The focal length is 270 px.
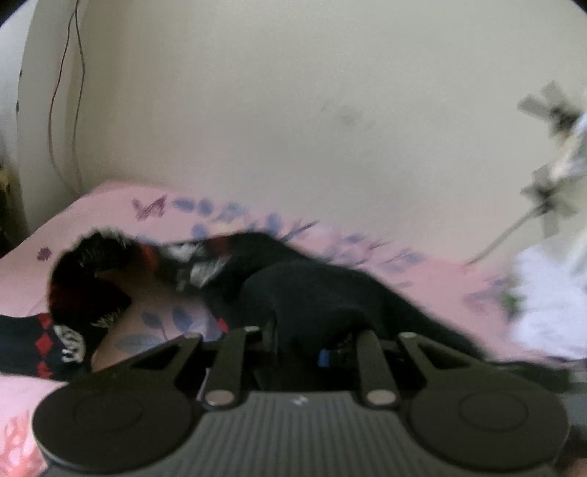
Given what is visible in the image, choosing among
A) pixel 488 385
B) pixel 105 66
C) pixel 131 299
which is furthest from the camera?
pixel 105 66

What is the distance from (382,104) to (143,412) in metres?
0.444

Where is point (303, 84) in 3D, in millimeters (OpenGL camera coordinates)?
(5, 251, -356)

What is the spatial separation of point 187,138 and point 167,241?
17.7cm

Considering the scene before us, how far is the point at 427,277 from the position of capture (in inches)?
19.63

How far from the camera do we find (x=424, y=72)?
1.069ft

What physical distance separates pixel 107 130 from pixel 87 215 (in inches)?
6.71

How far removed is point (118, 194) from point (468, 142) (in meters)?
0.644

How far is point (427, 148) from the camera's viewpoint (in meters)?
0.393

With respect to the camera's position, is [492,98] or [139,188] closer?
[492,98]

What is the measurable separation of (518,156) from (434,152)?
0.196m

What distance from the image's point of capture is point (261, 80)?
354 millimetres

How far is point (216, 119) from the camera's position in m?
0.388

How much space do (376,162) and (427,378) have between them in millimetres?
402

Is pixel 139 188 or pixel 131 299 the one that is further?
pixel 139 188

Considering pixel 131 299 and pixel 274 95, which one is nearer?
pixel 131 299

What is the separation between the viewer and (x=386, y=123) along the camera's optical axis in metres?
0.380

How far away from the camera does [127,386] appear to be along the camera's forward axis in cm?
6.0

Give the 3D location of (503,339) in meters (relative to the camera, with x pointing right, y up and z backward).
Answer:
(0.381, -0.164, -0.387)

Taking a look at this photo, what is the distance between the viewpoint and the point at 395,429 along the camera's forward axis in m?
0.051

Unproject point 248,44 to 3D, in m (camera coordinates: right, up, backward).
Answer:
(-0.077, 0.314, -0.321)

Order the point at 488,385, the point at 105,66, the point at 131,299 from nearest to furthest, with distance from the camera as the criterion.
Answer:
the point at 488,385 < the point at 131,299 < the point at 105,66

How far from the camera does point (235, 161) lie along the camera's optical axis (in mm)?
427
